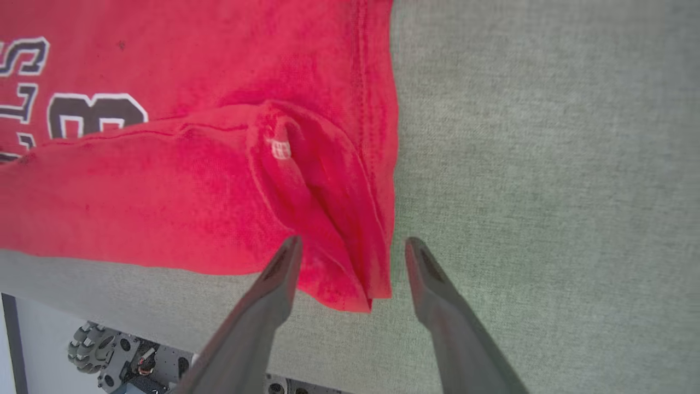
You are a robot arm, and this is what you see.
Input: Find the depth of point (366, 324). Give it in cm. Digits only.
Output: 14.5
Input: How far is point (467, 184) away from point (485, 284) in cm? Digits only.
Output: 4.8
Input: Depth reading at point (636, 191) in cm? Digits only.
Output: 10.5
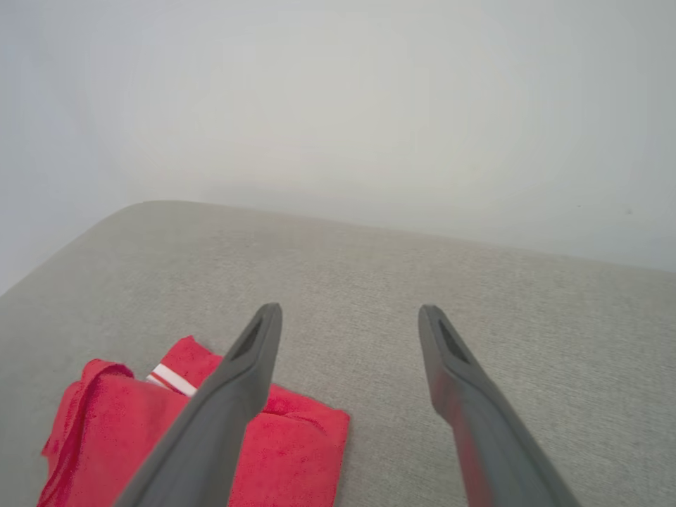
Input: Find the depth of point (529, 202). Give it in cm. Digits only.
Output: 54.2
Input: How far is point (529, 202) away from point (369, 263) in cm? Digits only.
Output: 31.0
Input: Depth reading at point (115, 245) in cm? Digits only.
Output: 55.8
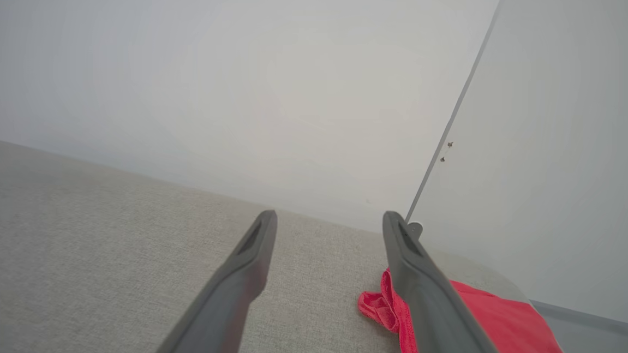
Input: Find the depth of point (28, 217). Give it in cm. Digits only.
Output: 30.5
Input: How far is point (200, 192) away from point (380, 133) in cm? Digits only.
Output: 35.3
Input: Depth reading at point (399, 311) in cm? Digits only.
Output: 25.2
